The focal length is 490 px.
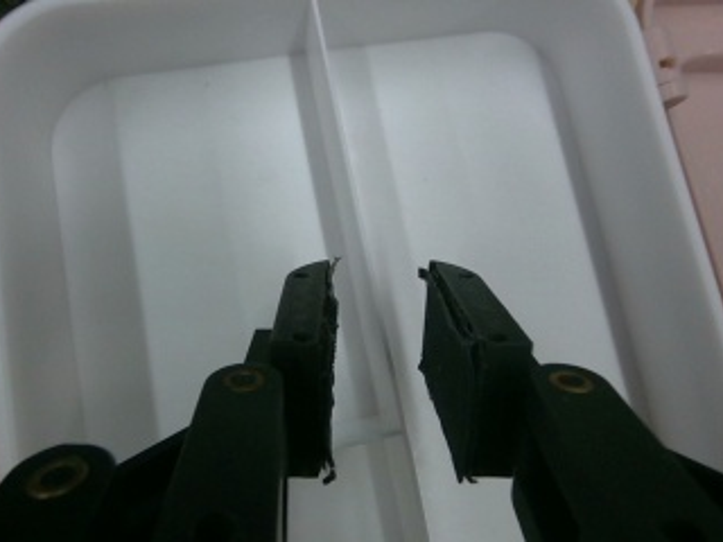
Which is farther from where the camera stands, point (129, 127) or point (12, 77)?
point (129, 127)

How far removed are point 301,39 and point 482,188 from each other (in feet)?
0.22

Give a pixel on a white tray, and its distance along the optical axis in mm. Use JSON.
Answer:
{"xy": [5, 77], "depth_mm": 109}

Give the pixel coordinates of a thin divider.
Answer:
(333, 147)

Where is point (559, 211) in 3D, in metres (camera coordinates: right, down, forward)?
(0.058, -0.018, 0.148)

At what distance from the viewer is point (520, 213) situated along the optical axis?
0.484 ft

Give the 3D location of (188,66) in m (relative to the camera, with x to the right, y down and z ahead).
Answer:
(-0.051, -0.060, 0.142)

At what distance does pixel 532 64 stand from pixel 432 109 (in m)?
0.03

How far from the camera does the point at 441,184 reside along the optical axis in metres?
0.15

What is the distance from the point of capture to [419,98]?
0.15 metres

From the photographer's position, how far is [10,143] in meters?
0.11

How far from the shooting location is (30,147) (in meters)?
0.12

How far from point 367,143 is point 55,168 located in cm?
8.9

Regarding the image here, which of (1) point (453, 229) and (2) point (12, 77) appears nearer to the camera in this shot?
(2) point (12, 77)

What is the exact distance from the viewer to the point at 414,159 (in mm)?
147

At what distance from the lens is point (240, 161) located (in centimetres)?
14.3

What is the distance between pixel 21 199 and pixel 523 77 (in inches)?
5.57

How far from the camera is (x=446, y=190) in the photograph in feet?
0.48
